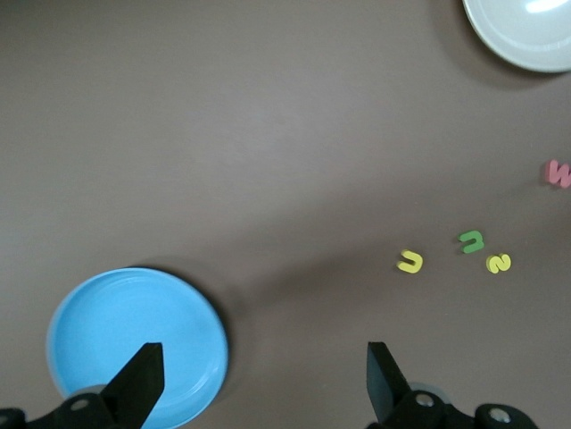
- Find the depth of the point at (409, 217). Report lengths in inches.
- 15.4 inches.
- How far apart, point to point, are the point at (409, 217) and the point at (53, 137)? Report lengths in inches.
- 15.9 inches.
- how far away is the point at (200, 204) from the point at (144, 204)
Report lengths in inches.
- 2.5 inches.
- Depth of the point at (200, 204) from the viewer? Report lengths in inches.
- 15.2 inches.
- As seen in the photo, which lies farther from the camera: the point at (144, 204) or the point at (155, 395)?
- The point at (144, 204).
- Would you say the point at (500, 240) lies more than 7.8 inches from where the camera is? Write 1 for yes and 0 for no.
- 1
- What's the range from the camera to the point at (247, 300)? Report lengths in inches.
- 15.8 inches.
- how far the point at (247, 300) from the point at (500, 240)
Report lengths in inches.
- 11.8 inches.
